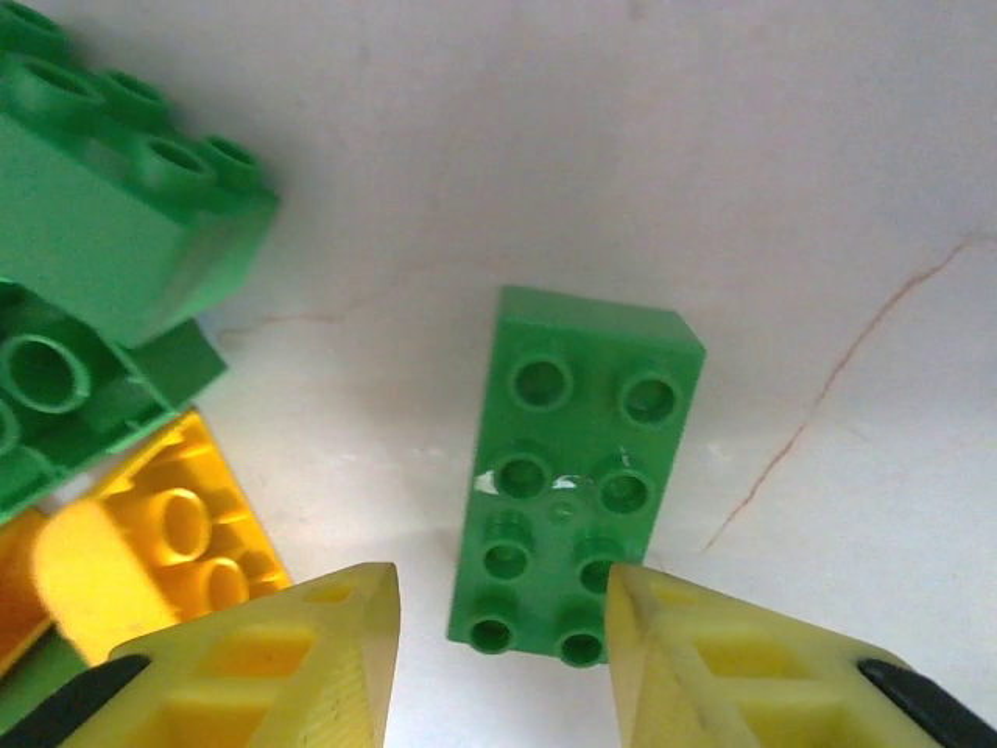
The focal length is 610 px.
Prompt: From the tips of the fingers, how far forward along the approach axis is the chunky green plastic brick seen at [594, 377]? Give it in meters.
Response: 0.013

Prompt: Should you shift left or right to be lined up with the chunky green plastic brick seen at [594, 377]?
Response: right

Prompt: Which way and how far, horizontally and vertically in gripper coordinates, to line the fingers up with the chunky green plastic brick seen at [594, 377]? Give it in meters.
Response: 0.013 right, 0.031 up

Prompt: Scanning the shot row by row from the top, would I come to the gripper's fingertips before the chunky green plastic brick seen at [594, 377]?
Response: no

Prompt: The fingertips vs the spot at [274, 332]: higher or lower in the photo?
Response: lower

